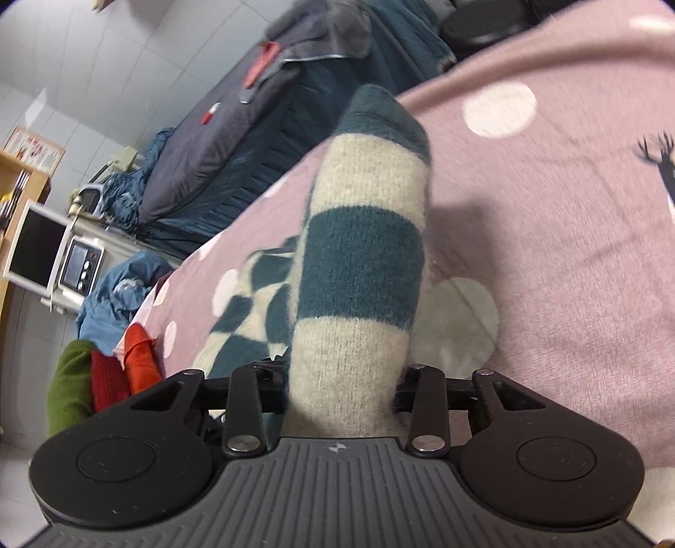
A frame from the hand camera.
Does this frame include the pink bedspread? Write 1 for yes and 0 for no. 1
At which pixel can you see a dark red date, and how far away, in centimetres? Dark red date not found
